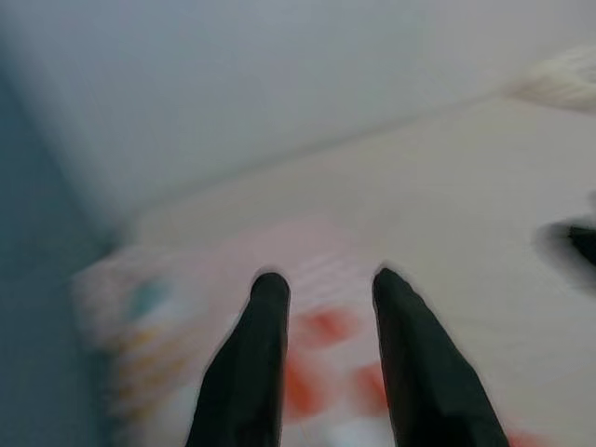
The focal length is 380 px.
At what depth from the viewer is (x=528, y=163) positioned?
834mm

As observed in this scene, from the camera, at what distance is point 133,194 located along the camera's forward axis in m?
0.788

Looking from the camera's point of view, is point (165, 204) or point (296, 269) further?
point (165, 204)

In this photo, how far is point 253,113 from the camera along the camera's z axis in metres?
0.819

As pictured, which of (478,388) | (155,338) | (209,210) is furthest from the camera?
(209,210)

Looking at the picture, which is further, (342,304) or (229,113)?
(229,113)

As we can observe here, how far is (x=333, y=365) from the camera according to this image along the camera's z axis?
32.2cm

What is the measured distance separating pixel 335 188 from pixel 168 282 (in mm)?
468

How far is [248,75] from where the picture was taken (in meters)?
0.785

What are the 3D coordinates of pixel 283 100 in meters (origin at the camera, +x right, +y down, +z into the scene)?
(-0.037, -0.269, 0.835)

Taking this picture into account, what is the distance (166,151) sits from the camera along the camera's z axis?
0.781 m

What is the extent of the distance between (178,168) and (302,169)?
0.270 metres

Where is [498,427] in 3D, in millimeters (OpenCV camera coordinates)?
(33, 34, 63)

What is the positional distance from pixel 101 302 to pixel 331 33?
0.703 meters

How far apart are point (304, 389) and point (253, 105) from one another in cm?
64.4

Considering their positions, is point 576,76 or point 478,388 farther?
point 576,76

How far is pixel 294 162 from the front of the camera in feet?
2.923

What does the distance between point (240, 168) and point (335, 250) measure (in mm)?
476

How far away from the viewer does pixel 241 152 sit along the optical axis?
84.6cm

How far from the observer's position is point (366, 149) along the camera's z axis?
92.3 cm

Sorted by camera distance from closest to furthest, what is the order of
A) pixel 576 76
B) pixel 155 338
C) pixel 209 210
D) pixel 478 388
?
1. pixel 478 388
2. pixel 155 338
3. pixel 209 210
4. pixel 576 76

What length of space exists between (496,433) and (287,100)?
0.836 meters

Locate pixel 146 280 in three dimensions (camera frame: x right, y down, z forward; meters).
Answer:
(-0.171, 0.065, 0.419)
